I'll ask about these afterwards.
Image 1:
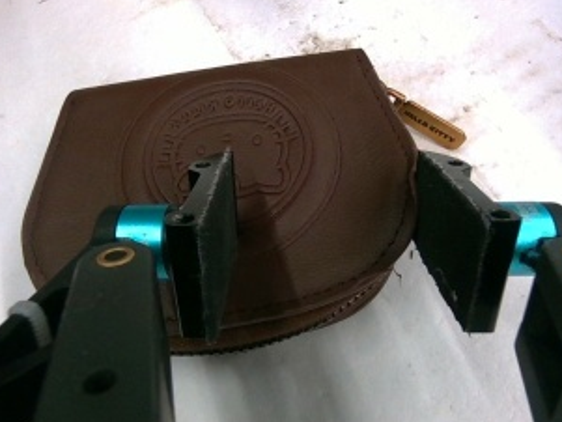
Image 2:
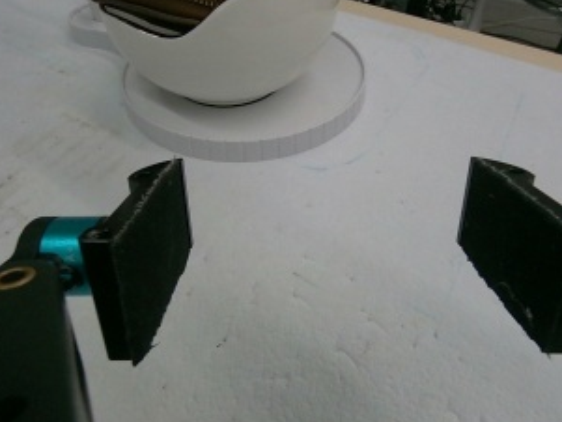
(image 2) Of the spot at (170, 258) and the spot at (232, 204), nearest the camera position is the spot at (170, 258).
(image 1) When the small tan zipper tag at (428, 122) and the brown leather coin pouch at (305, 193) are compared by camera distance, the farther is the small tan zipper tag.
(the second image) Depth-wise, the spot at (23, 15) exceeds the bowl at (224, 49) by 17.1 centimetres.
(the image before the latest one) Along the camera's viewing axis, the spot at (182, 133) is 11.6 centimetres out.
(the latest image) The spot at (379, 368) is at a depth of 15.7 centimetres.
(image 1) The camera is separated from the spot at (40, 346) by 6.7 centimetres.
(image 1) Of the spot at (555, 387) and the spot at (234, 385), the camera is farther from the spot at (234, 385).
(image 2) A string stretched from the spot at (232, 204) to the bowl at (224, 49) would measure 7.6 centimetres.
